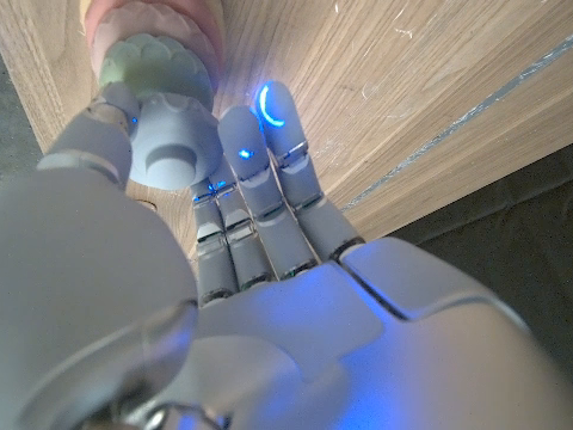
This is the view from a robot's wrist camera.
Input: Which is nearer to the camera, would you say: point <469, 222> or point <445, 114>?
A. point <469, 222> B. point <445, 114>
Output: B
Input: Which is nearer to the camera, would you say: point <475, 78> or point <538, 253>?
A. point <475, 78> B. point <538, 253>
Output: A
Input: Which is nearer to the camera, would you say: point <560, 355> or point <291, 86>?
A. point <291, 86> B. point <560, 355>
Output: A
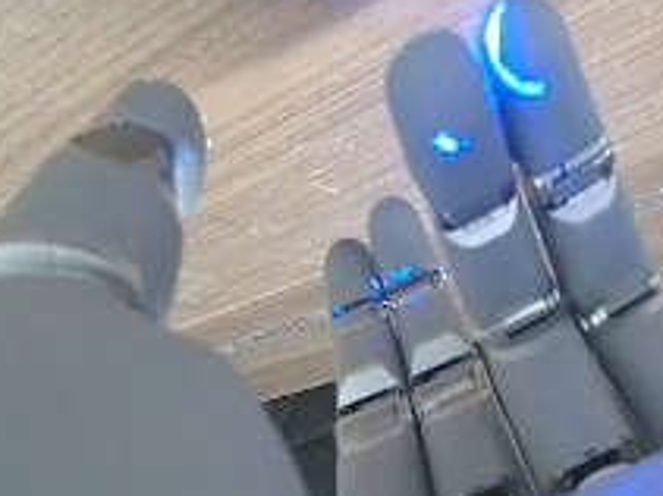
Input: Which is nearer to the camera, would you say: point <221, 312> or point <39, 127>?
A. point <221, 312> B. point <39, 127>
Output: B
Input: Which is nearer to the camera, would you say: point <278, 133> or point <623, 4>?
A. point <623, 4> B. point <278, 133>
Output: A
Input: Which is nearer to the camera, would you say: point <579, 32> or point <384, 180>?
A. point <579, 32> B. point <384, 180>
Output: A
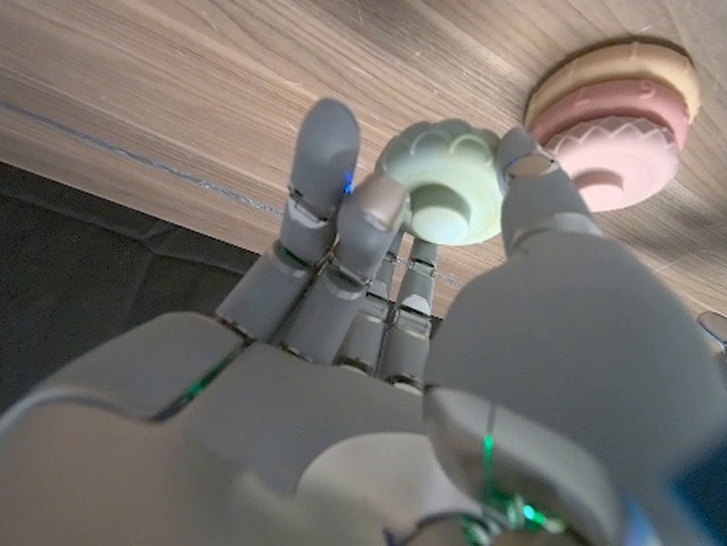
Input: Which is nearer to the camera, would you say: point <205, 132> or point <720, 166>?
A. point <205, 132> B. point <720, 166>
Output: B
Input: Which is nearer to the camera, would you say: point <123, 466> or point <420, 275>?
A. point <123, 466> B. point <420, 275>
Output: A
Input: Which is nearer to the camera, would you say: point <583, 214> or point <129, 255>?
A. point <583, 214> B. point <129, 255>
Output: A
